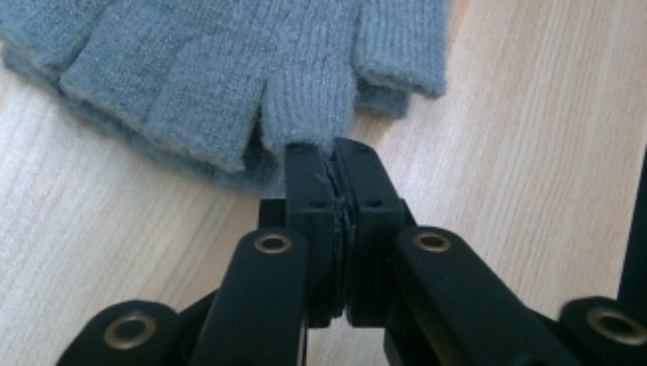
The Euclidean distance from the surface at (62, 255) to the surface at (632, 86) measures 0.21 meters.
The estimated distance from the surface at (263, 160) to the surface at (50, 50) is 0.06 meters.
Of the surface at (22, 239) and the surface at (632, 86), the one with the larger depth is the surface at (632, 86).
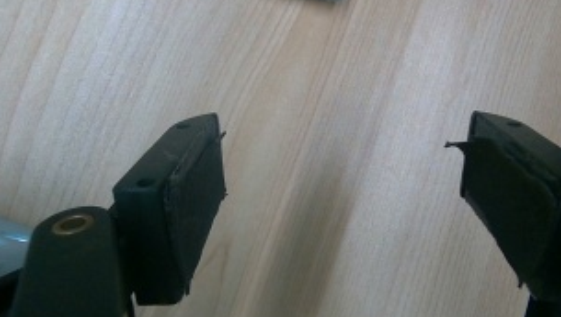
The Euclidean distance from the surface at (372, 83) to the surface at (458, 104) measures 0.04 meters.
The estimated distance from the surface at (205, 270) to the surface at (501, 314) is 0.12 meters.
